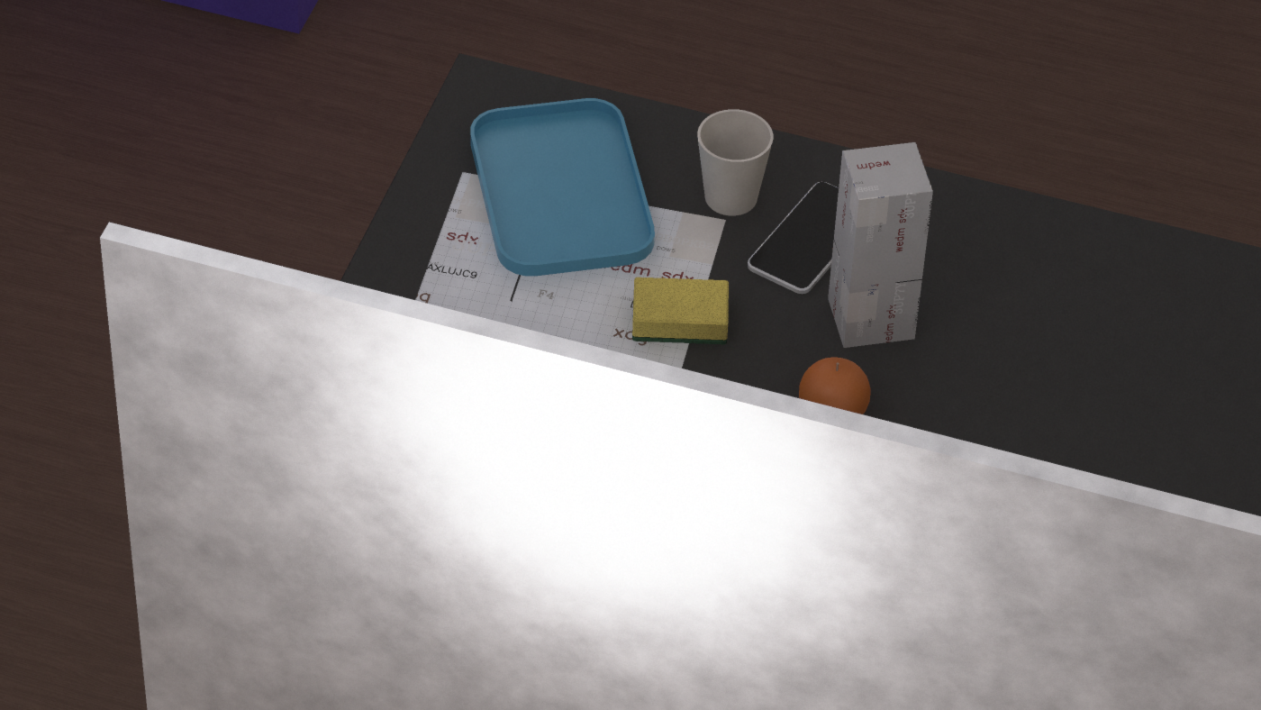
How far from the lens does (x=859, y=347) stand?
4.032m

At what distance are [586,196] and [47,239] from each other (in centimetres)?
108.1

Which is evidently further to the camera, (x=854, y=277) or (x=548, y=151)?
(x=548, y=151)

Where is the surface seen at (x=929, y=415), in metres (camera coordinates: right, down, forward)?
(0.307, 0.062, 3.969)

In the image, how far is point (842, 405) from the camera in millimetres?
3908

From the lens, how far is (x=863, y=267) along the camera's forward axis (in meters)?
3.944

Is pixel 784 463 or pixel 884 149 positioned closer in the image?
pixel 784 463

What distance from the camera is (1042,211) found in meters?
4.177

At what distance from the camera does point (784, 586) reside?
3.374m

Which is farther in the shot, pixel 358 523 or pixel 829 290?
pixel 829 290

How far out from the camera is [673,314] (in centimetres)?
401.0

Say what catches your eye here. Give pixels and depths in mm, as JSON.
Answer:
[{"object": "tray", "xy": [561, 187], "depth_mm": 4174}, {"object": "cup", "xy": [733, 159], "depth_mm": 4084}]

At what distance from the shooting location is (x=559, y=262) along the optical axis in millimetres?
4079

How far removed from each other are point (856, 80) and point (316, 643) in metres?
1.814

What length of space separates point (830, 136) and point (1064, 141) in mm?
313

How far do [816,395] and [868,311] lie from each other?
13.3cm

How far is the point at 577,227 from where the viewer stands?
13.562 feet

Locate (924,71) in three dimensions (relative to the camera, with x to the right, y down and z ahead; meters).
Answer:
(0.400, -0.385, 5.252)
